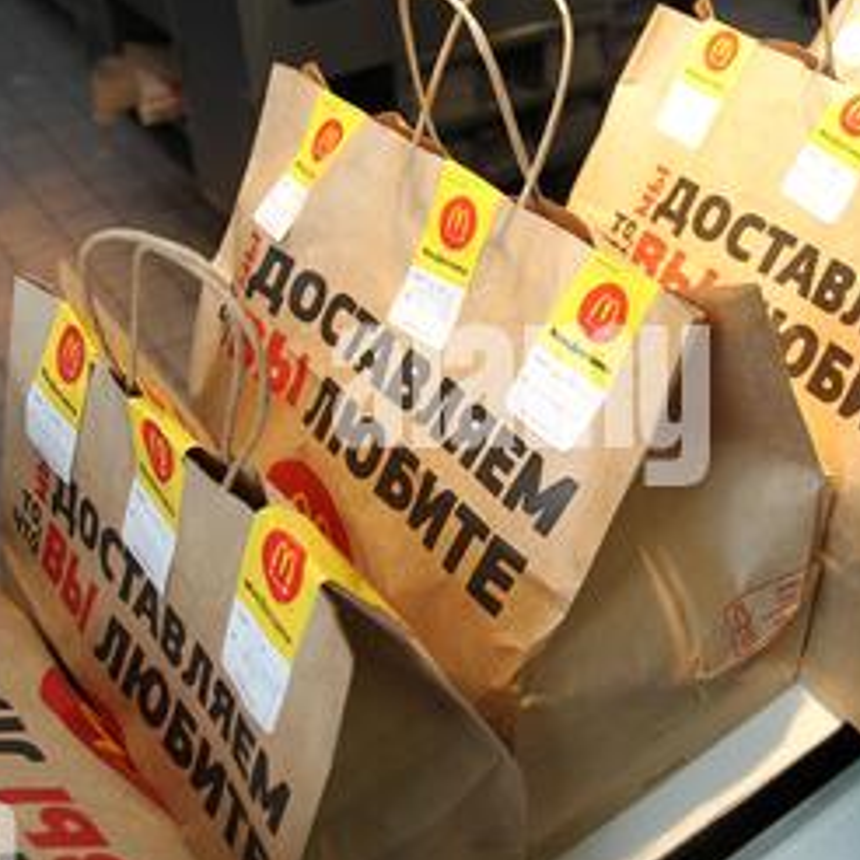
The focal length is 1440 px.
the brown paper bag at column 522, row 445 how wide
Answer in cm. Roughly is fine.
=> 26 centimetres
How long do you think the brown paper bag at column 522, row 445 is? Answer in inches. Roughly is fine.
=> 17 inches
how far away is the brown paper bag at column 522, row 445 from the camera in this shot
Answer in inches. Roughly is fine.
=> 31 inches
